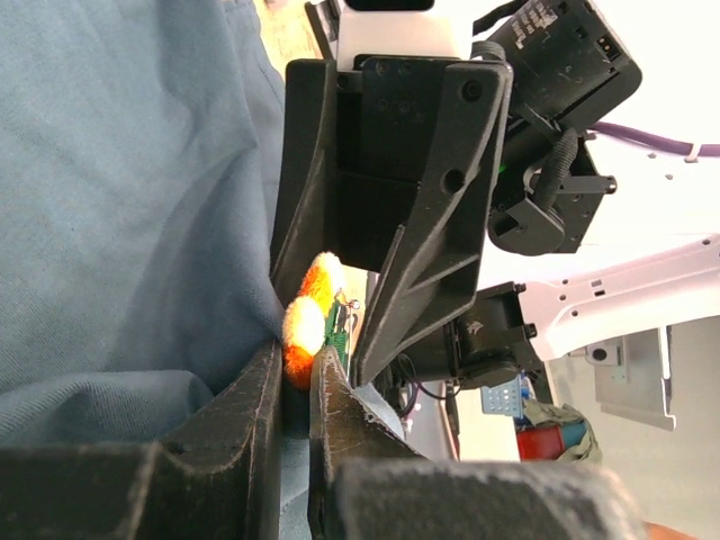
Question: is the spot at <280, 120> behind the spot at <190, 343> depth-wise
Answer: Yes.

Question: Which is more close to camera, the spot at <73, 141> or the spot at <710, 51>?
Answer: It's the spot at <73, 141>.

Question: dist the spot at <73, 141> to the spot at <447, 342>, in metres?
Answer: 0.41 metres or so.

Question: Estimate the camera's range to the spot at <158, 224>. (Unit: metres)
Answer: Roughly 0.17 metres.

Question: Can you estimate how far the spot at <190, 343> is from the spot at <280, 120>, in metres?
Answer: It comes to 0.22 metres.

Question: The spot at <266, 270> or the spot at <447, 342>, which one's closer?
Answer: That would be the spot at <266, 270>.

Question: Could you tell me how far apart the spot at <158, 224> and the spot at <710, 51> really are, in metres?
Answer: roughly 0.67 metres

